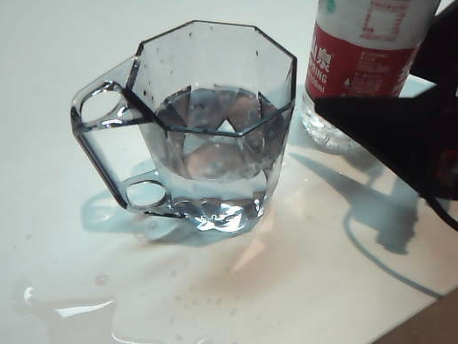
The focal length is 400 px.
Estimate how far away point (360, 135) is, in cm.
24.2
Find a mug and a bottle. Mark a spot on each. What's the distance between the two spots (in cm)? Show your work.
Mug: pixel (207, 88), depth: about 22.9 cm
Bottle: pixel (368, 32), depth: about 21.7 cm
Gap in the image plane: about 9.3 cm
Depth gap = 22.9 - 21.7 = 1.2 cm
Total distance = sqrt(gap in the image plane^2 + depth gap^2) = sqrt(9.3^2 + 1.2^2) = 9.4 cm
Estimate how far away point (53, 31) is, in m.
0.357
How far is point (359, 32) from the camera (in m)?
0.218
